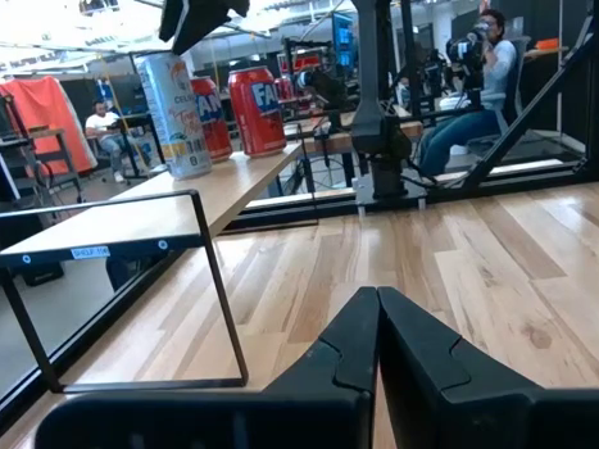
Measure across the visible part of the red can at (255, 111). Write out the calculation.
Physical span ≈ 6.2 cm
Edges: (235, 116), (278, 107)
Span in pixels = √((278 − 235)² + (116 − 107)²) = 44 px
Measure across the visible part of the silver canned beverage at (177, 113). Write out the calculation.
Physical span ≈ 5.3 cm
Edges: (153, 120), (195, 108)
Span in pixels = √((195 − 153)² + (120 − 108)²) = 44 px
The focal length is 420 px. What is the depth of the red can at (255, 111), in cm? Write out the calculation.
Depth = focal length × physical span ÷ span in pixels = 420 × 6.2 ÷ 44 = 59.2 cm
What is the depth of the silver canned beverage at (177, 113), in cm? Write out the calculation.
Depth = focal length × physical span ÷ span in pixels = 420 × 5.3 ÷ 44 = 50.6 cm
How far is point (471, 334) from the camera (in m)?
0.388
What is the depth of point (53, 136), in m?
3.688
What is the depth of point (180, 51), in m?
0.495
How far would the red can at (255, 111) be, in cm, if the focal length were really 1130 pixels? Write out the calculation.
Depth = focal length × physical span ÷ span in pixels = 1130 × 6.2 ÷ 44 = 159.2 cm
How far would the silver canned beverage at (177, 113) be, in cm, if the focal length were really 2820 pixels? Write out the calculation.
Depth = focal length × physical span ÷ span in pixels = 2820 × 5.3 ÷ 44 = 339.7 cm
